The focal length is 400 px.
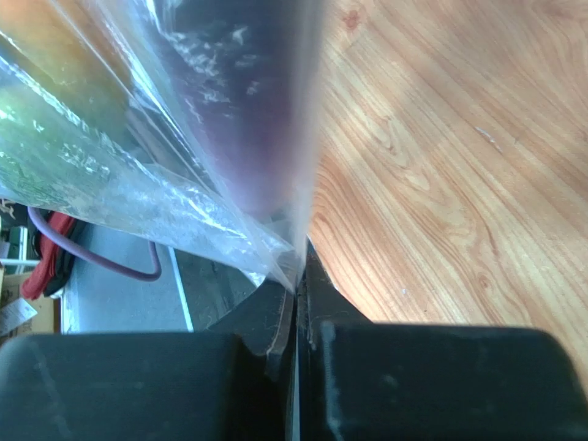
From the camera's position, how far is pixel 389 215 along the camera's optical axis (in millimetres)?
215

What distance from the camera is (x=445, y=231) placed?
0.618 ft

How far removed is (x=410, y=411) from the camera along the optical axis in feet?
0.10

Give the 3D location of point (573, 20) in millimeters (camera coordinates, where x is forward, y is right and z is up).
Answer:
(158, 114, 82)

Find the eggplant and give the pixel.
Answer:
[260,111]

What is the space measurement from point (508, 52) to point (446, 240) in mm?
90

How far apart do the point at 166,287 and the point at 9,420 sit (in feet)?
1.32

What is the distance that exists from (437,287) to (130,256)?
0.43 m

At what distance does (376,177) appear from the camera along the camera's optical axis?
0.23m

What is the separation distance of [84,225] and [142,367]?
0.76 meters

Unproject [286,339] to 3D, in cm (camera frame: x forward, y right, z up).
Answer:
(7.5, -0.1, -2.3)

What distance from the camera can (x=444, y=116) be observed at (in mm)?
198

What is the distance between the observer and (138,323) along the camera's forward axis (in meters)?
0.46

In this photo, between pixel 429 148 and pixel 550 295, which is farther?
pixel 429 148

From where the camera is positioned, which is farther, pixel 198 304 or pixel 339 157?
pixel 198 304

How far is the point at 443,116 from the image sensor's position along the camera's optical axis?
198 mm

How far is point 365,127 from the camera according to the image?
0.24 meters

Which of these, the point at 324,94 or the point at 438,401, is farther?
the point at 324,94
